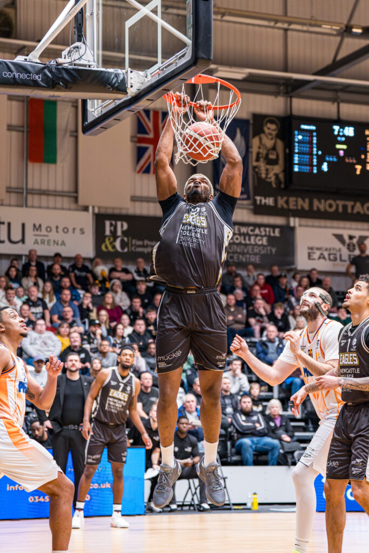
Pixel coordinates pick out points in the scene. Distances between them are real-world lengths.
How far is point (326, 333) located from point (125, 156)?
13415mm

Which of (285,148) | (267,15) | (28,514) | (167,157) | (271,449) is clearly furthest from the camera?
(285,148)

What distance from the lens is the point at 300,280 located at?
20.5 m

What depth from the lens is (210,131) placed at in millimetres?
6191

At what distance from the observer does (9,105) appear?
19.5m

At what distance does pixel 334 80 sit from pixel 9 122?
29.4 ft

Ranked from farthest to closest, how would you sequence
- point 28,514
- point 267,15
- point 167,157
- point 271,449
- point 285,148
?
point 285,148
point 267,15
point 271,449
point 28,514
point 167,157

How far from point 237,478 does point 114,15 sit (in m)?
8.87

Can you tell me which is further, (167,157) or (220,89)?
(220,89)

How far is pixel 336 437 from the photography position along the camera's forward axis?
21.9 feet

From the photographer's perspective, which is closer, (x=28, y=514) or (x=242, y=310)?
(x=28, y=514)

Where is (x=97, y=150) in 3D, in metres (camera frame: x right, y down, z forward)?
(-2.38, -3.43, 19.73)

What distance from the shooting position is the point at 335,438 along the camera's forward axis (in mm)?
6676

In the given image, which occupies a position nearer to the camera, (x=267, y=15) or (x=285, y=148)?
(x=267, y=15)

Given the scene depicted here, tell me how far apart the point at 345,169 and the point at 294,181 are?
1477mm

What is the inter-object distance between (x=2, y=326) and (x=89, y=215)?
43.5ft

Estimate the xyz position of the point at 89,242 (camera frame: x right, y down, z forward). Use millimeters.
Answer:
(-2579, -916, 19578)

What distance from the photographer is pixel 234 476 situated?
518 inches

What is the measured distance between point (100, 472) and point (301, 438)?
5.09 meters

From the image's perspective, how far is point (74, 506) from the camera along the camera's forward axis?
38.7ft

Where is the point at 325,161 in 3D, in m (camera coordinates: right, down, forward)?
(3.87, -3.15, 19.83)

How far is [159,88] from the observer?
6266 mm

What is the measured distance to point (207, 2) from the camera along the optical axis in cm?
583
